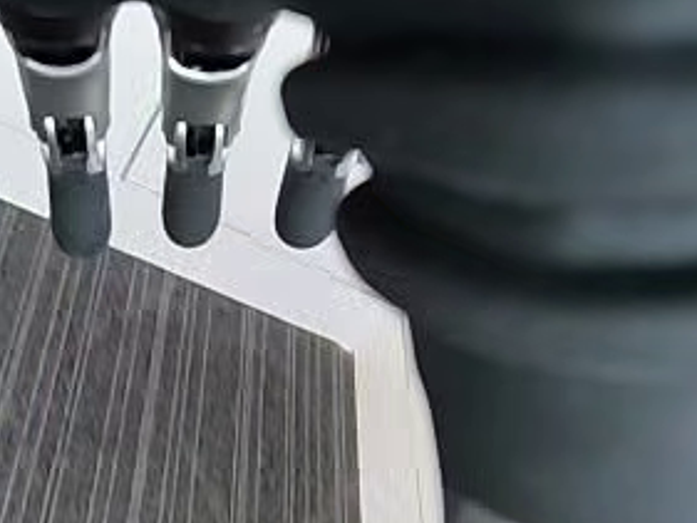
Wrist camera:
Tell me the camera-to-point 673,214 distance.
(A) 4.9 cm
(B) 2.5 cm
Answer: (A) 4.9 cm
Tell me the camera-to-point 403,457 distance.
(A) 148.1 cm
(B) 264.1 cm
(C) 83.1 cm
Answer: (C) 83.1 cm
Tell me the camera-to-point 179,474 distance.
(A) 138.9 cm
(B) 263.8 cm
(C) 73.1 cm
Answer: (C) 73.1 cm
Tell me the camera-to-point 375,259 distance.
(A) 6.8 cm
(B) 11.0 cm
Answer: (A) 6.8 cm
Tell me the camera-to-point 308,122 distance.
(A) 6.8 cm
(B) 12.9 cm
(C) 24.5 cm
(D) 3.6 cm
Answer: (A) 6.8 cm
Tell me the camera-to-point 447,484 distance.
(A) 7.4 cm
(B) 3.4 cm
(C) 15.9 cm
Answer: (A) 7.4 cm
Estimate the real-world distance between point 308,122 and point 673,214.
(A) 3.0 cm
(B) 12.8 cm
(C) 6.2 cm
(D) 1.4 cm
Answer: (A) 3.0 cm
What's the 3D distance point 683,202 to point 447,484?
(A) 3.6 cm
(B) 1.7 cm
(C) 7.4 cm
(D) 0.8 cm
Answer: (A) 3.6 cm
